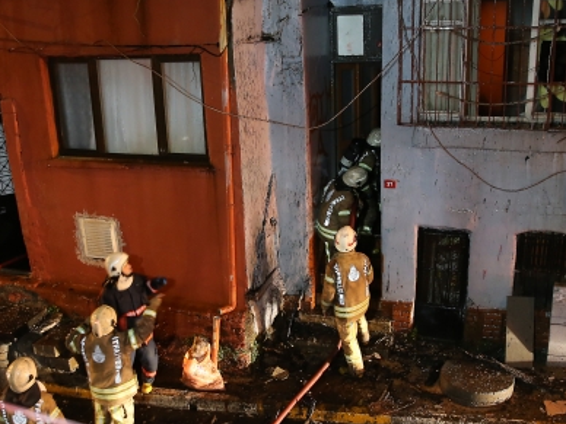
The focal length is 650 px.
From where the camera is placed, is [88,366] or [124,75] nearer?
[88,366]

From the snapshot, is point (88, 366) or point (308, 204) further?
point (308, 204)

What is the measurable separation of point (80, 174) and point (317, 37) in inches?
160

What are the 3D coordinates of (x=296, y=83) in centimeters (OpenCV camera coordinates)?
(19, -182, 917)

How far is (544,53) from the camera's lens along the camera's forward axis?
8.29 m

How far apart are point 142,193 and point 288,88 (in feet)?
8.35

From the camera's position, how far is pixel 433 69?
869cm

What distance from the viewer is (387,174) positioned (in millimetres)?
9129

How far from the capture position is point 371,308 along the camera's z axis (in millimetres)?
9936

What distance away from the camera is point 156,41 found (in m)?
8.05

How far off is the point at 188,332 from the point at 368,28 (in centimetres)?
554

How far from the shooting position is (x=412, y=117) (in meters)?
8.76

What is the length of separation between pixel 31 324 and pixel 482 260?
641 cm

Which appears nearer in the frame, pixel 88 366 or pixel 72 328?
pixel 88 366

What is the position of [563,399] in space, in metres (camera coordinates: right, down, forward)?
(3.39, 2.28, 8.02)

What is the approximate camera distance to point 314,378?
8.20 m

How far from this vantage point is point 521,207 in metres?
8.65

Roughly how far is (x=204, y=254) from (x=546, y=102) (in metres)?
4.82

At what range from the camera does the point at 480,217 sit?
8.86 m

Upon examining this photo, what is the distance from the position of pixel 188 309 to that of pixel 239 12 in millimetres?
4018

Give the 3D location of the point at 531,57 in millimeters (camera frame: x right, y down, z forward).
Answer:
(3118, -1945, 8308)
